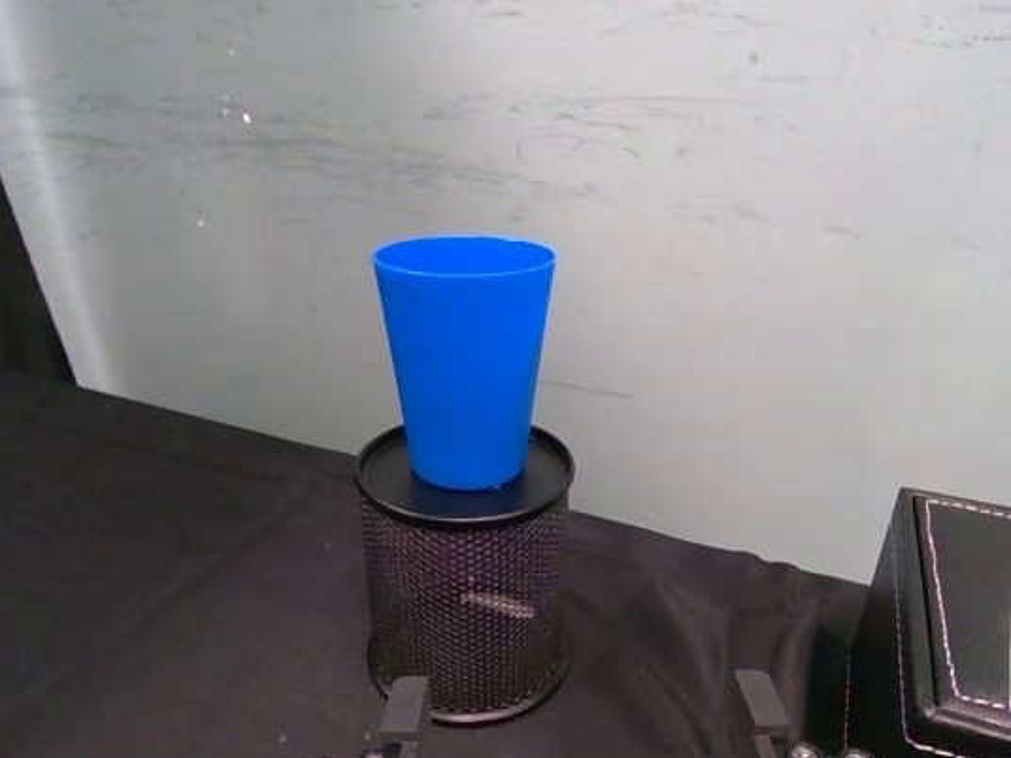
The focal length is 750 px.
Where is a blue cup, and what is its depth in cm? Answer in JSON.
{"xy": [463, 296], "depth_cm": 22.9}
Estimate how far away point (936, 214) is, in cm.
56.6
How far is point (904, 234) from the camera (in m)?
0.580
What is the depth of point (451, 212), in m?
0.721
